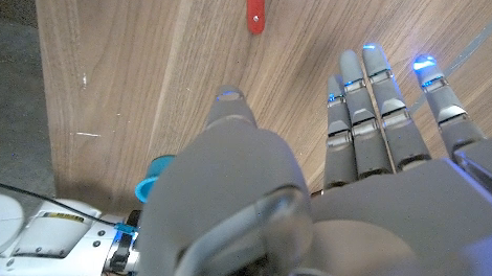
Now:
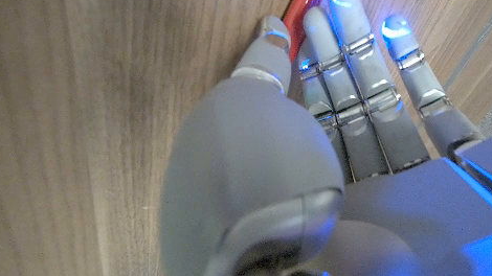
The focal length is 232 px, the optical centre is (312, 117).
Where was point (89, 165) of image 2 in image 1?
[165, 30]
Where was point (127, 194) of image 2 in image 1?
[175, 57]
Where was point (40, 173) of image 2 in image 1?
[145, 24]
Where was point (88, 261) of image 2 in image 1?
[145, 92]
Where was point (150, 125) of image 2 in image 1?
[197, 20]
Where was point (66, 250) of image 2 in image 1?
[139, 77]
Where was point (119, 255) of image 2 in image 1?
[160, 98]
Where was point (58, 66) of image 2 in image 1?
out of view
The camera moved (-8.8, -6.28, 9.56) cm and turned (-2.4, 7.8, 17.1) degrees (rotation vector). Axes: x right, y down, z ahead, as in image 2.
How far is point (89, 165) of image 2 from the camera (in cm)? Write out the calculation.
In image 1: (165, 30)
Lens distortion: small, but non-square pixels can throw off triangulation
Depth by eye ~ 12.1 cm
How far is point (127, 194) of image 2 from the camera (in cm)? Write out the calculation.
In image 1: (175, 57)
Lens distortion: small, but non-square pixels can throw off triangulation
Depth by eye ~ 14.2 cm
